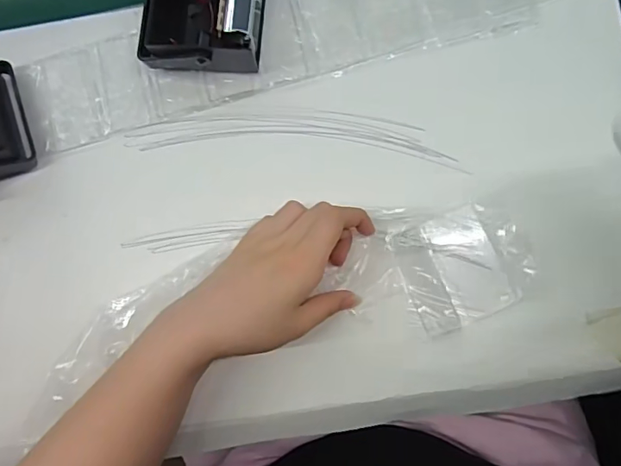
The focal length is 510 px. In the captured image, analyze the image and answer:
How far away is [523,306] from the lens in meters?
0.387

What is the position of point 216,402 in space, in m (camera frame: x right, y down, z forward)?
(-0.071, 0.126, 0.379)

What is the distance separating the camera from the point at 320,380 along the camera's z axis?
0.387 metres

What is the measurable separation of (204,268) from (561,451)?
365mm

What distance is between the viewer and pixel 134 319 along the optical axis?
0.361 m

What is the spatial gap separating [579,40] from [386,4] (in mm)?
159

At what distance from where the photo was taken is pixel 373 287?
391mm

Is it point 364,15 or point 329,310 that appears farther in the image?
point 364,15

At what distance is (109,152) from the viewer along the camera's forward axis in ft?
1.305

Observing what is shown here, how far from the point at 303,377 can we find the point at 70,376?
6.74 inches

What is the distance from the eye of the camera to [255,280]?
0.329 meters

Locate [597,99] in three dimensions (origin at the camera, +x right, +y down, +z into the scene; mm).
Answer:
(225, -106, 418)

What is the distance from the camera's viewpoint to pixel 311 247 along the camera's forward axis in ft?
1.120

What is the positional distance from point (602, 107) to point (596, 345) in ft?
0.602

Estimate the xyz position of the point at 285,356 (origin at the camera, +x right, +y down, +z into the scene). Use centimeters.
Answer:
(-2.1, 9.3, 38.7)

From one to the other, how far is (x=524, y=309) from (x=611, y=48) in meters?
0.218

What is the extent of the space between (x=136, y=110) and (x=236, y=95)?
8.2cm

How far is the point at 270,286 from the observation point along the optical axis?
329 millimetres

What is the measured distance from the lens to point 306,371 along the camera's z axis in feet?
1.272

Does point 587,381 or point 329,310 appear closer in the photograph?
point 329,310
